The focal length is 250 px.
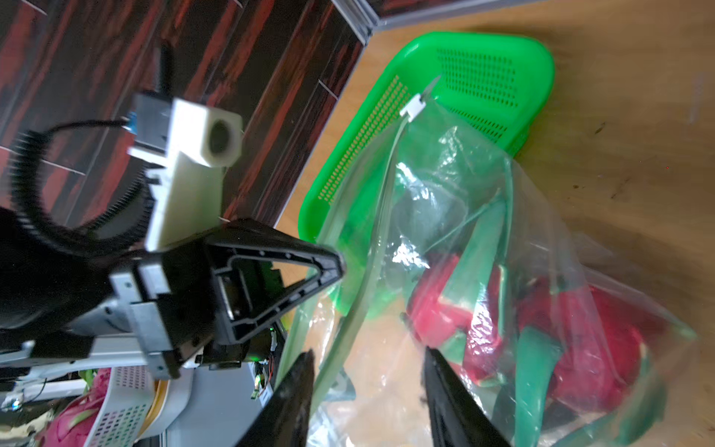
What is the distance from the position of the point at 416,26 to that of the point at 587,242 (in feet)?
1.828

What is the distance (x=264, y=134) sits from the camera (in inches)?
27.23

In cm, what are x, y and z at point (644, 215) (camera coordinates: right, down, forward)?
(27.6, -0.6, 24.4)

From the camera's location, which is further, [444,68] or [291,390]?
[444,68]

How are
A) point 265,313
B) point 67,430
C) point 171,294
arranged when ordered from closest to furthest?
point 171,294
point 265,313
point 67,430

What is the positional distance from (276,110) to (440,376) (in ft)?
2.437

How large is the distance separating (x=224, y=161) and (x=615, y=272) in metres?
0.354

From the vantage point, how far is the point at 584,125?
0.300 metres

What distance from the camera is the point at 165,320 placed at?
0.418 ft

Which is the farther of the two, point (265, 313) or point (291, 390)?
point (265, 313)

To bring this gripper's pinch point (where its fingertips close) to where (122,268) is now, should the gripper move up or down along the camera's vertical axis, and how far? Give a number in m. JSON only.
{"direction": "up", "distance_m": 0.029}

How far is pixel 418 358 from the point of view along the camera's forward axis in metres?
0.261

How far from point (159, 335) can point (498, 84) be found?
0.419m

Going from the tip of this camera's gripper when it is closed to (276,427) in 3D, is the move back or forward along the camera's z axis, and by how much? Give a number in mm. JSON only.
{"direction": "back", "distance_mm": 30}

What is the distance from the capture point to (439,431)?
2.83 inches

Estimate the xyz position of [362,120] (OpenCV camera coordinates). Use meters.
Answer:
(0.002, -0.167, 0.443)

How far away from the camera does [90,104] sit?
48.5cm

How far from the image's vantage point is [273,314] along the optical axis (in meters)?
0.152

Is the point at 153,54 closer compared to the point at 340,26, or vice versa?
the point at 153,54

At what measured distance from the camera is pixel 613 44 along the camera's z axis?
12.06 inches

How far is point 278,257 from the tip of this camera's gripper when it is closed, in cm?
7.6

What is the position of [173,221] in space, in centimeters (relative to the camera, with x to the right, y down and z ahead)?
(-11.2, 0.0, 14.8)

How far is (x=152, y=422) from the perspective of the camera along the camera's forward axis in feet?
2.212

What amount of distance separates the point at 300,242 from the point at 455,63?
0.368m

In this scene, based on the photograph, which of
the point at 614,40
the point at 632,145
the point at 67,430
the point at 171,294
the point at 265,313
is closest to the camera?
the point at 171,294

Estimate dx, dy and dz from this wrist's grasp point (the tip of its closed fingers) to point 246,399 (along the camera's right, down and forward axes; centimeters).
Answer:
(-26.3, 32.4, 47.0)

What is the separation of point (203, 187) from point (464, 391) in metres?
0.170
